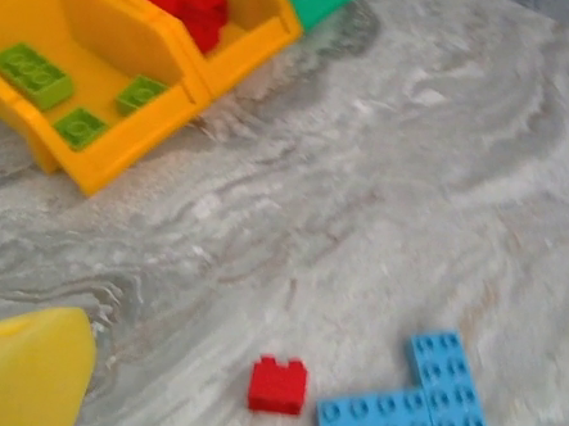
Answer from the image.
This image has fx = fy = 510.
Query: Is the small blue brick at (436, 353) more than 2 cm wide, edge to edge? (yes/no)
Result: Yes
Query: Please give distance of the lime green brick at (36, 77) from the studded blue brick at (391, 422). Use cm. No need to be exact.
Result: My estimate is 37 cm.
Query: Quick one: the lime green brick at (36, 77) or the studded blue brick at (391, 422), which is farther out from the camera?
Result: The lime green brick.
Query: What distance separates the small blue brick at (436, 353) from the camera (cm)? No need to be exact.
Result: I'd estimate 31 cm.
